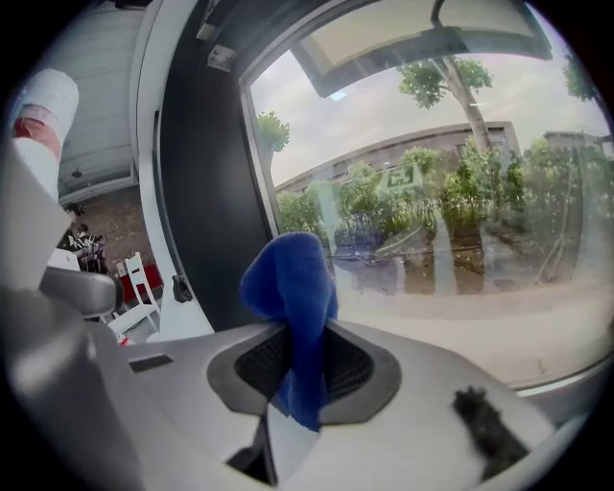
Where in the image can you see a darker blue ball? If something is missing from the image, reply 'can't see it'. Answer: can't see it
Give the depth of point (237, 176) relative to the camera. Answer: about 175 mm
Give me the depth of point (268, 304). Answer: about 106 mm
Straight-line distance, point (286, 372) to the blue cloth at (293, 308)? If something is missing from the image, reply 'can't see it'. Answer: about 54 mm
